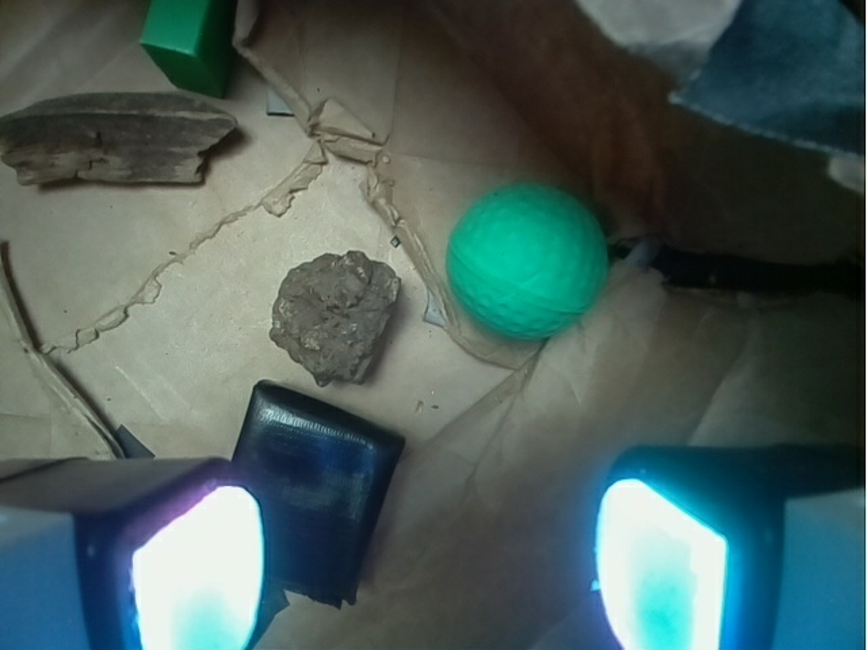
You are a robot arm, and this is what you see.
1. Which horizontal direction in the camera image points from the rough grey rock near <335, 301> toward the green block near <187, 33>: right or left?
left
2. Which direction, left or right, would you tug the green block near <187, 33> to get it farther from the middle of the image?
left
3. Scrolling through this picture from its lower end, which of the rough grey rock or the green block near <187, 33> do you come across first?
the rough grey rock
